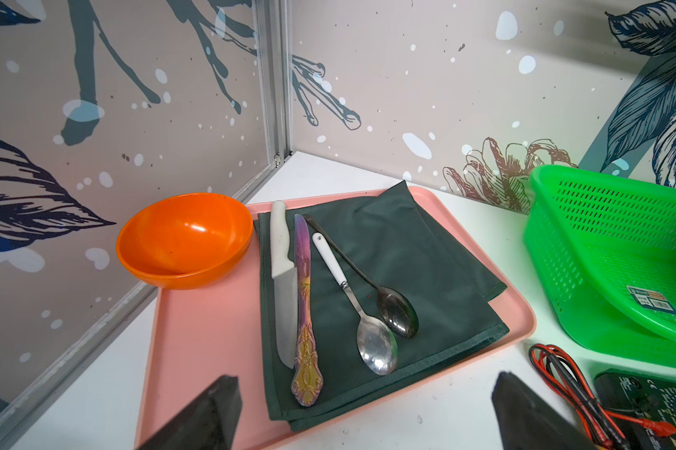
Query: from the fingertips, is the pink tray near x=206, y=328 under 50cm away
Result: Yes.
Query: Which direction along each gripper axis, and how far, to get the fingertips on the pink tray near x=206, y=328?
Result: 15.0cm to the left, 10.0cm down, 12.3cm forward.
